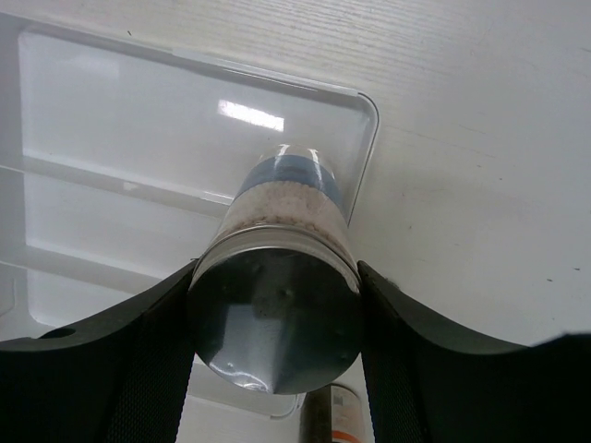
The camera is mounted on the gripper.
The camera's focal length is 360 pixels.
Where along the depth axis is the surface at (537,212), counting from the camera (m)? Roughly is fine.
0.28m

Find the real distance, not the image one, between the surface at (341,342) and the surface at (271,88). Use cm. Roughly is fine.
20cm

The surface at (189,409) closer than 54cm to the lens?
yes

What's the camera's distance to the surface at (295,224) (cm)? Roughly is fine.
12cm

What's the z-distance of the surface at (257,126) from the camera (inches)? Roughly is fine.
11in

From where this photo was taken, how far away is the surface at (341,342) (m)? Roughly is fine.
0.11m

